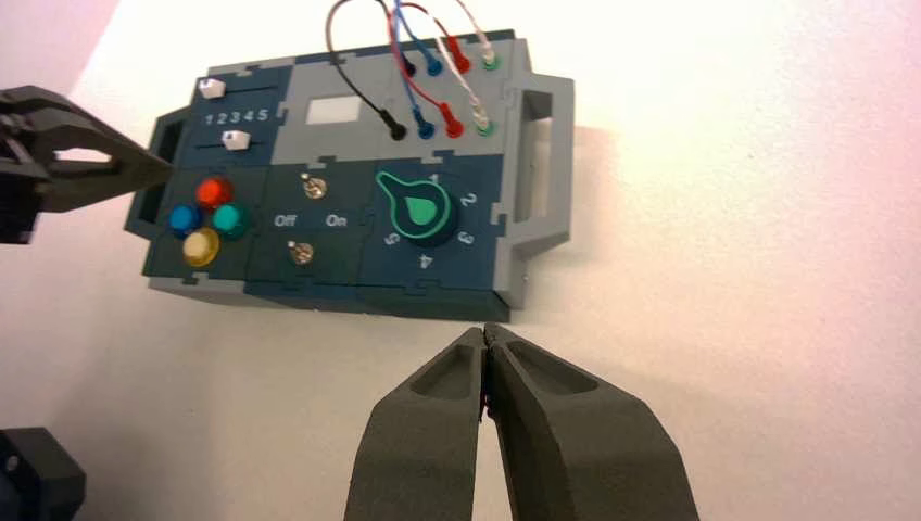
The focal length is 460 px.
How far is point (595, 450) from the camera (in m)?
0.071
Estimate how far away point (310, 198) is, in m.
0.359
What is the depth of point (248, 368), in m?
0.432
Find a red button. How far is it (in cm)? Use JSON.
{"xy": [215, 189], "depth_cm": 37.9}
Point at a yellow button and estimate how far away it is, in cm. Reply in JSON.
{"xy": [202, 241], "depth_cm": 36.8}
